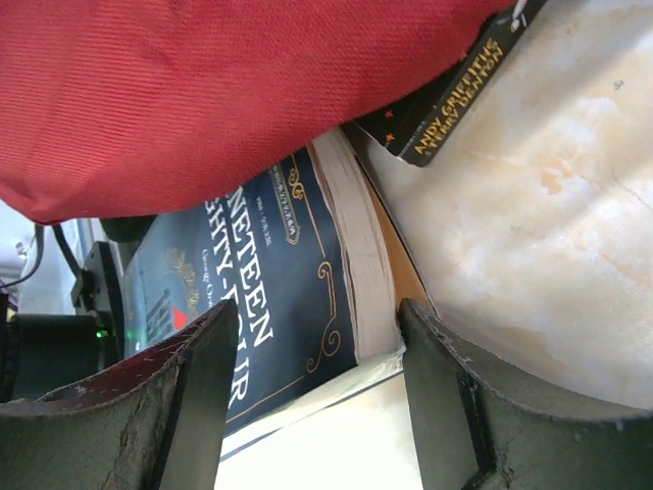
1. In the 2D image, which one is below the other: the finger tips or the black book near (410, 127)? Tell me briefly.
The finger tips appear below the black book near (410, 127) in the 2D image.
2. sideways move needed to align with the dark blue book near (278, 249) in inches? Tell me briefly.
Probably 0.6 inches to the left.
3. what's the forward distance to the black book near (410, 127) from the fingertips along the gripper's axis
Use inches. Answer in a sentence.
That'd be 1.6 inches.
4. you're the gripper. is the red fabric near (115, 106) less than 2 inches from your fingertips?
no
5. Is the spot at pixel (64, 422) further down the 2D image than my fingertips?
Yes.
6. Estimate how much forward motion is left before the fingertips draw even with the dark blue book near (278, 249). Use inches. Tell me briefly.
Estimated 1.1 inches.
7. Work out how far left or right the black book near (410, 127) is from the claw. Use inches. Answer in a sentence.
My estimate is 1.2 inches to the right.
